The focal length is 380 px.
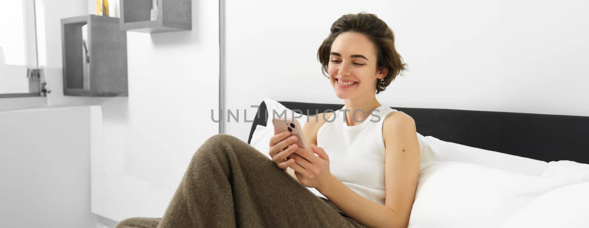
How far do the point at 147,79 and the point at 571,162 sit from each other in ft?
5.08

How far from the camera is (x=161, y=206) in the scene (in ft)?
6.07

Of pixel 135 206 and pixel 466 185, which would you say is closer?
pixel 466 185

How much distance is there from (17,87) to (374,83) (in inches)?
43.5

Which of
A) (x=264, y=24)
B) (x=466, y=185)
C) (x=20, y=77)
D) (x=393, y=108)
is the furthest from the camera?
(x=264, y=24)

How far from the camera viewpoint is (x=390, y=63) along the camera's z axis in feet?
3.98

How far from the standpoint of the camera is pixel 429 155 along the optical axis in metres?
1.21

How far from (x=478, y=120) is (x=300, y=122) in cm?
64

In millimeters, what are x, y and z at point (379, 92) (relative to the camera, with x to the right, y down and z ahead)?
(328, -81, 1472)

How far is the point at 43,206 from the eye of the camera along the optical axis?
1271mm

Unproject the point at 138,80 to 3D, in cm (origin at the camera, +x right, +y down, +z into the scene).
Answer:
(-65, -14, 160)

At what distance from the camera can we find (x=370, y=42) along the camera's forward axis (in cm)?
120

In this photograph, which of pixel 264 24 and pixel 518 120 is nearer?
pixel 518 120

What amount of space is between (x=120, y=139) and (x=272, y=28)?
866 mm

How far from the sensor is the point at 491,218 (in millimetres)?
855

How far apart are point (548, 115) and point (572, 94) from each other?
11 cm

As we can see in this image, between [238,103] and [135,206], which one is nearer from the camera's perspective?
[135,206]

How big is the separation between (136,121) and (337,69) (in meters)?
0.89

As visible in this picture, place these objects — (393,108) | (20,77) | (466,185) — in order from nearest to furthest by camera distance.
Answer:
(466,185) → (20,77) → (393,108)

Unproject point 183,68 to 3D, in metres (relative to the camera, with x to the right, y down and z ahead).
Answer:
(-0.57, -0.23, 1.95)

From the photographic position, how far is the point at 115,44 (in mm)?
1446

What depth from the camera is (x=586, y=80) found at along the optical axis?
118cm

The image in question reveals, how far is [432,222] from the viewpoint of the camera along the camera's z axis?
93cm
